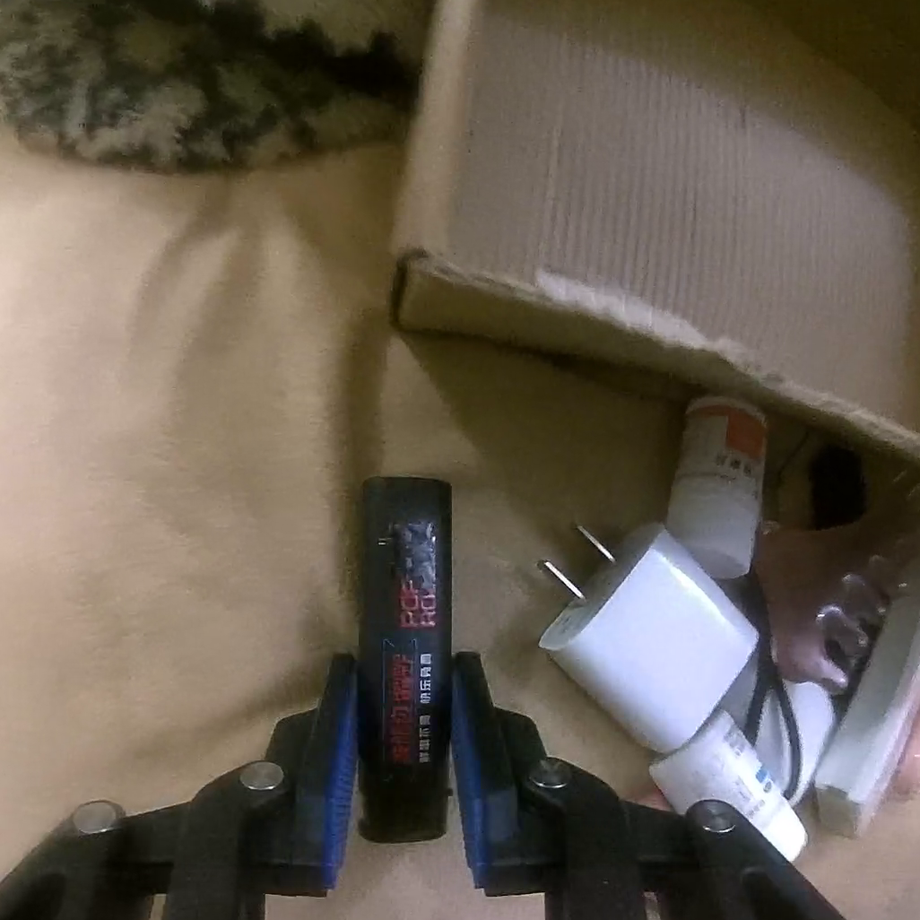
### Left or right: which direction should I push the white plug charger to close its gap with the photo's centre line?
left

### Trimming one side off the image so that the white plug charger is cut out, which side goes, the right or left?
right

